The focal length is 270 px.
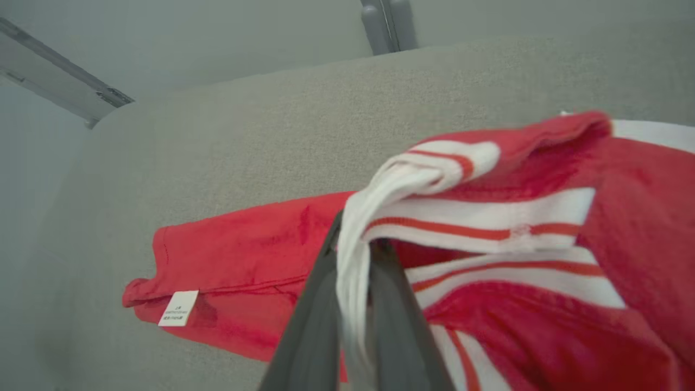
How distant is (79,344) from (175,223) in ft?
0.639

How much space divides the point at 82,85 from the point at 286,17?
73.9 cm

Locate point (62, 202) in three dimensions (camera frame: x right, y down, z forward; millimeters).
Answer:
(-511, 13, 455)

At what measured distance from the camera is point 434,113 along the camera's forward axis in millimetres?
254

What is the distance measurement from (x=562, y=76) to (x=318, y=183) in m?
0.239

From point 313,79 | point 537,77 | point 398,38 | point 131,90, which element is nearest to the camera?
point 537,77

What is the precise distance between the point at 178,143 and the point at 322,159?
24.5cm

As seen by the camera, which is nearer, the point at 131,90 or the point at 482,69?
the point at 482,69

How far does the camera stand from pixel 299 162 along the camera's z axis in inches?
11.15

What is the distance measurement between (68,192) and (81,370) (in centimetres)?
32.8

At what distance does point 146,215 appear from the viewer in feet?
1.132

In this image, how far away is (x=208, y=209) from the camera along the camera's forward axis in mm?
306

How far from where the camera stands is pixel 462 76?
0.863ft

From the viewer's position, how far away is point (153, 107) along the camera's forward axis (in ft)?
1.525

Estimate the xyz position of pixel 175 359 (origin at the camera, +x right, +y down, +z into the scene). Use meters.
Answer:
(-0.165, 0.157, 0.249)

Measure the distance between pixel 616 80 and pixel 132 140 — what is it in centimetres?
63.1

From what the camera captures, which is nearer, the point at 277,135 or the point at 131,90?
the point at 277,135

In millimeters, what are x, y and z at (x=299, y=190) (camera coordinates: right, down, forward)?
(-48, -5, 269)

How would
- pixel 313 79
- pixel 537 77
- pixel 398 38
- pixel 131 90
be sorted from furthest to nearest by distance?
pixel 131 90 → pixel 398 38 → pixel 313 79 → pixel 537 77

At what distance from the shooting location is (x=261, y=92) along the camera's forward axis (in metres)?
0.364

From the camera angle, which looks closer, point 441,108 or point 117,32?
point 441,108

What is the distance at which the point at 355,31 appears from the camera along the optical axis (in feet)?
1.890

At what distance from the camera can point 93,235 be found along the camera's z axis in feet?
1.231
